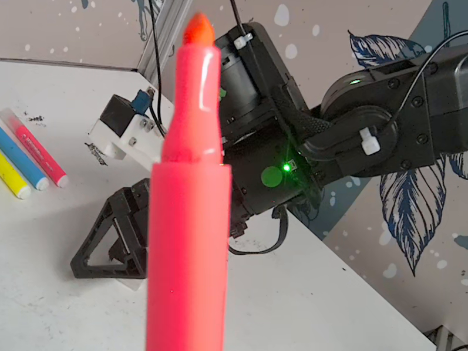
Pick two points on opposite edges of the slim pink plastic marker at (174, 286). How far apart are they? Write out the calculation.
True span ≈ 1.4 cm
Opposite edges: (147, 285), (225, 288)
Span in the image = √((225 - 147)² + (288 - 285)²) = 78 px
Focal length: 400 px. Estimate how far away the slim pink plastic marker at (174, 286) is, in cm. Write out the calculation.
Depth = focal length · true span / span in the image = 400 · 1.4 / 78 = 7.2 cm
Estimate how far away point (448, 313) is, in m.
0.626
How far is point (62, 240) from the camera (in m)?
0.398
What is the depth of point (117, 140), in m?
0.343
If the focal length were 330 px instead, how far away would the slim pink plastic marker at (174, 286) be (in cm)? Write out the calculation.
Depth = focal length · true span / span in the image = 330 · 1.4 / 78 = 5.9 cm
